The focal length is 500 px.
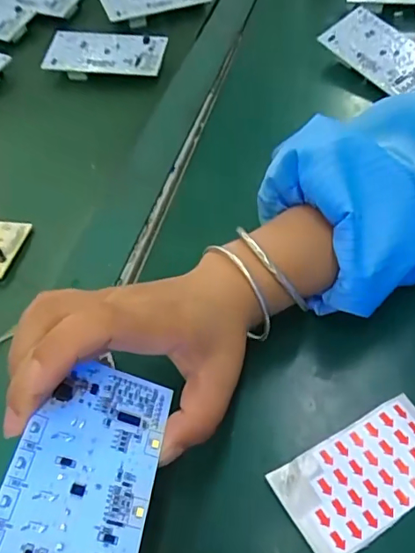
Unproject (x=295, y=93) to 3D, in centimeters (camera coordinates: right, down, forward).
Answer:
(8.3, -16.9, 47.4)

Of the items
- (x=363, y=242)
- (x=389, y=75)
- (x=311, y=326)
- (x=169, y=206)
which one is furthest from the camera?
(x=389, y=75)

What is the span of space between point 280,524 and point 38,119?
415mm

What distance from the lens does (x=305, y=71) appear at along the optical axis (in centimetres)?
47.7

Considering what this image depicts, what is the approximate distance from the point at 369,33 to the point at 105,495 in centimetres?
46.0

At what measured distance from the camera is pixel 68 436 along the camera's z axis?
198mm

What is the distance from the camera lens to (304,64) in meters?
0.480

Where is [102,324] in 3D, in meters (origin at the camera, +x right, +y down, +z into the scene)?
(-0.040, 0.019, 0.193)

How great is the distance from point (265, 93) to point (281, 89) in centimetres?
1.5

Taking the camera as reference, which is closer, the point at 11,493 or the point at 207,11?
the point at 11,493

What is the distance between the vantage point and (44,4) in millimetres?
582

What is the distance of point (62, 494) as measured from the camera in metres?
0.184

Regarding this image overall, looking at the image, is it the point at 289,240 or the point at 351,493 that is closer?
the point at 351,493

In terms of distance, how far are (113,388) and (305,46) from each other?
39.9cm

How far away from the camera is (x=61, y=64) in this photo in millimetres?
500

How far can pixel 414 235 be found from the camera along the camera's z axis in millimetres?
284

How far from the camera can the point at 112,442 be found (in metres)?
0.205

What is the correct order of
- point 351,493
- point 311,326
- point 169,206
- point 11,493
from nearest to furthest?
point 11,493 < point 351,493 < point 311,326 < point 169,206

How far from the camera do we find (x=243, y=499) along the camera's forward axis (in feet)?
0.816

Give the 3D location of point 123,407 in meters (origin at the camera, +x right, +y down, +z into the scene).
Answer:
(-0.037, 0.058, 0.216)

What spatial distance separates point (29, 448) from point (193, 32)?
0.474 meters

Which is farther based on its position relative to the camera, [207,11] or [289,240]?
[207,11]

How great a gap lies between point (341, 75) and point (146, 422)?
38.9 cm
